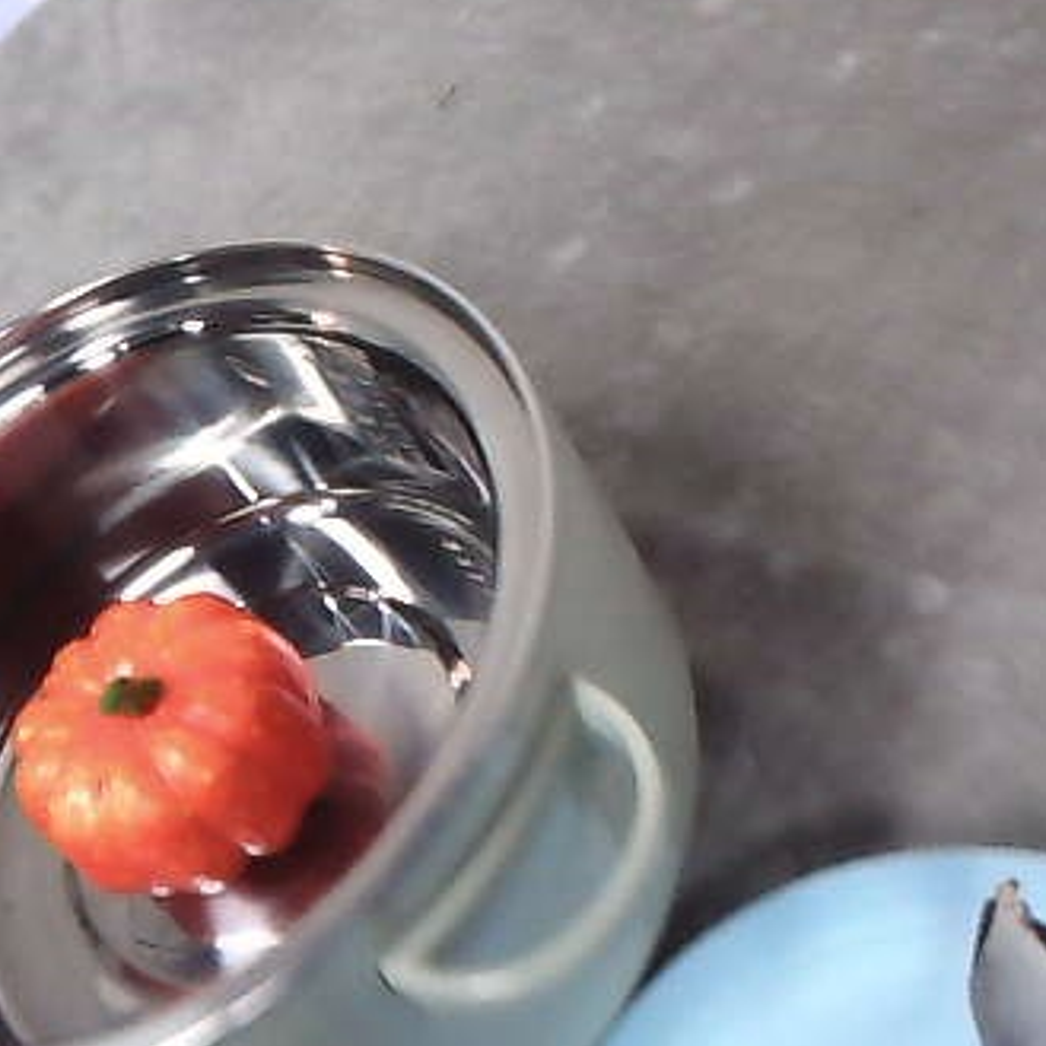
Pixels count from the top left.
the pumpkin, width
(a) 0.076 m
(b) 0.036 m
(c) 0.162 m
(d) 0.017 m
(a)
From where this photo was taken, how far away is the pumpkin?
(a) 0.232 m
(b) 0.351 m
(b)
